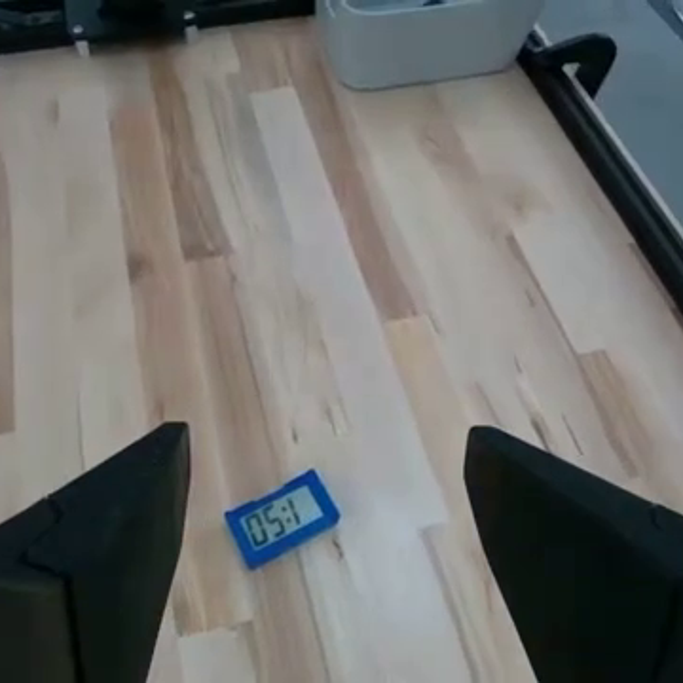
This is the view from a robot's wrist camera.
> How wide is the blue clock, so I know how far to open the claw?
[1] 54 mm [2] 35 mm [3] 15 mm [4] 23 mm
[2]
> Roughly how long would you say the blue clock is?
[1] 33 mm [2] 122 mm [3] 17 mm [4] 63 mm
[4]
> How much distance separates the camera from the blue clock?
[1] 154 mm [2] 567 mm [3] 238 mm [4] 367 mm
[4]
